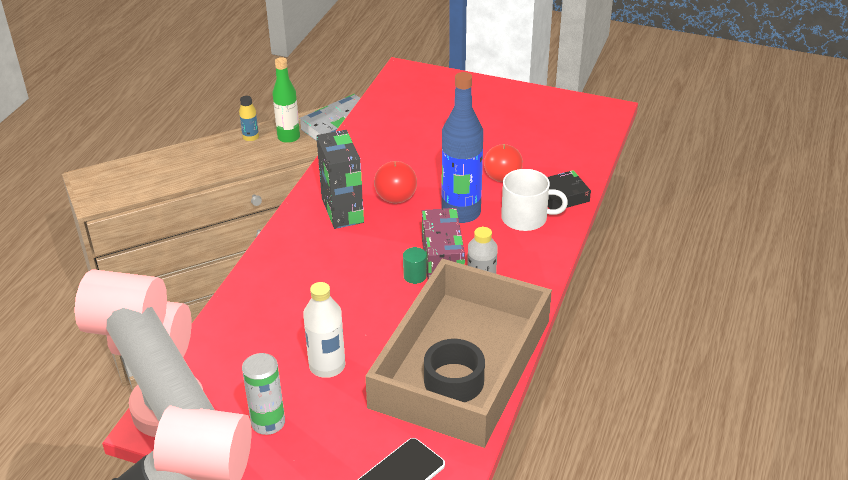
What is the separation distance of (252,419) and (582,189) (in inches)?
31.82

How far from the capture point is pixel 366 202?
7.064 feet

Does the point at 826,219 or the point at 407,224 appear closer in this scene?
the point at 407,224

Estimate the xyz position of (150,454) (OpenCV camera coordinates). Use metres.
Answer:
(-0.342, 0.269, 1.383)

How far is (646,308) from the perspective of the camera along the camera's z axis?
327.6 cm

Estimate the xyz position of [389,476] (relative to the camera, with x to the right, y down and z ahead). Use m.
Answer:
(-0.051, 0.351, 1.638)

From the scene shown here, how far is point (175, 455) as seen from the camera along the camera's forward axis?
1.337 m

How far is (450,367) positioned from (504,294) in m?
0.166

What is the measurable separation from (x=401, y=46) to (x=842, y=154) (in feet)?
5.673

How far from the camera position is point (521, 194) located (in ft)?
6.997

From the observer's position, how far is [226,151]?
288.0 centimetres

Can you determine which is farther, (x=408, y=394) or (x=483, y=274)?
(x=483, y=274)

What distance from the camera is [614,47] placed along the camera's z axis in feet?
14.530

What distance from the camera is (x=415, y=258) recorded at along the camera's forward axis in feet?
6.388

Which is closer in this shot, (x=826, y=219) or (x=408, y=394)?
(x=408, y=394)

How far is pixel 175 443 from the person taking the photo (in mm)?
1337

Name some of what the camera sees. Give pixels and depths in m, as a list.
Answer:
- can [263,393]: 1.645 m
- bottle [483,251]: 1.912 m

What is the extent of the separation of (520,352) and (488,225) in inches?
16.00
